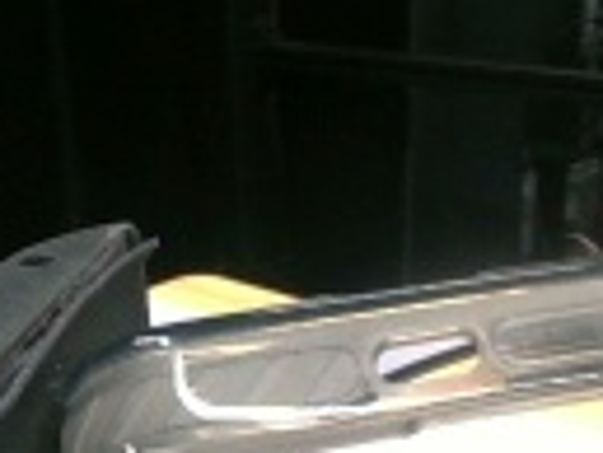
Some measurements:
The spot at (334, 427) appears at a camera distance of 0.08 metres.
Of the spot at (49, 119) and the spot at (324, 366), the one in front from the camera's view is the spot at (324, 366).
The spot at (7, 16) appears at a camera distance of 1.50 metres.
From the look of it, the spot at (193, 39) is 1.74 metres from the camera.
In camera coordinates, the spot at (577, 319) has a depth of 0.08 metres.
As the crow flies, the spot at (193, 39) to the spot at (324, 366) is 1.70 metres.
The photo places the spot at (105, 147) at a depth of 1.67 metres.
